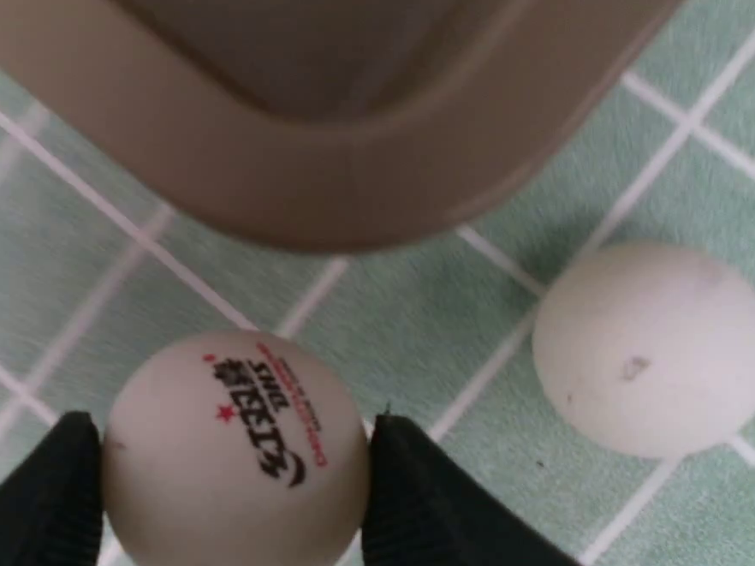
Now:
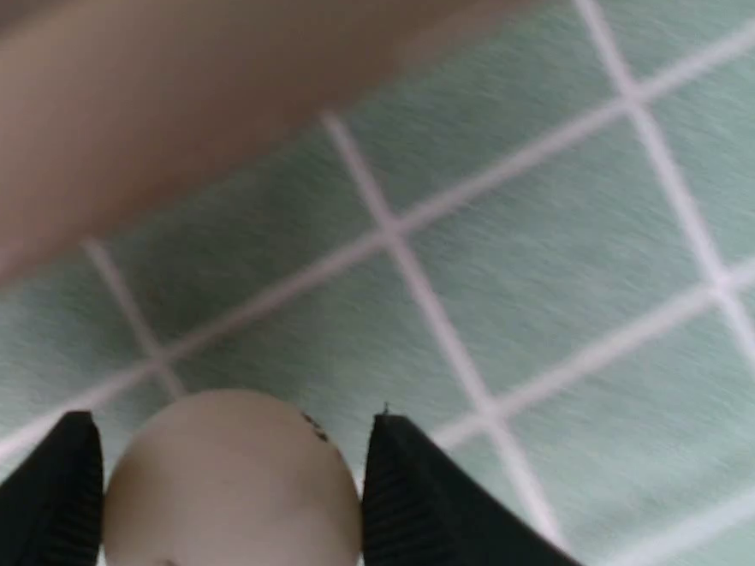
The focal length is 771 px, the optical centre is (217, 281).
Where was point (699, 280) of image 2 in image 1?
out of view
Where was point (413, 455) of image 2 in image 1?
on the gripper
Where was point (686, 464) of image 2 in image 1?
out of view
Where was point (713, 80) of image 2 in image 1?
out of view
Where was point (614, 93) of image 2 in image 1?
out of view
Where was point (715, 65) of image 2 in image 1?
out of view
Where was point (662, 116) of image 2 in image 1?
out of view
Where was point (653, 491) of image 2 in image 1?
out of view
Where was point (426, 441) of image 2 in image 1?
on the gripper
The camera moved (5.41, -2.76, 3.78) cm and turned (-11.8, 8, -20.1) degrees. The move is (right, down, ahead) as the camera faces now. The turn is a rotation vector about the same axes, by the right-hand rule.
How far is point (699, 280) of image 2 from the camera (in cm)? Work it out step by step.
Match in image 1: out of view, so can't triangulate
Estimated depth: about 13.5 cm
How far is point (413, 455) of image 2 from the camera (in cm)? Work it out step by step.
Match in image 1: it moves with the camera, so can't triangulate
Estimated depth: about 10.0 cm
